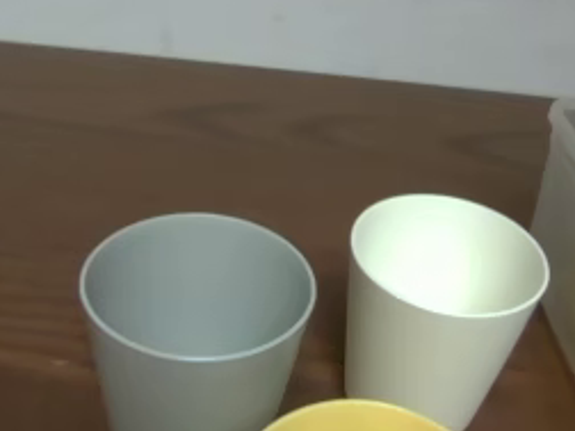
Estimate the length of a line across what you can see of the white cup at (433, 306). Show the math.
Actual size ≈ 6.3 cm
Endpoints: (351, 279), (517, 334)
Size in the image = √((517 − 351)² + (334 − 279)²) = 175 px
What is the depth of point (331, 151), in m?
0.51
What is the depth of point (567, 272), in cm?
35.5
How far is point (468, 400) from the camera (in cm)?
28.9
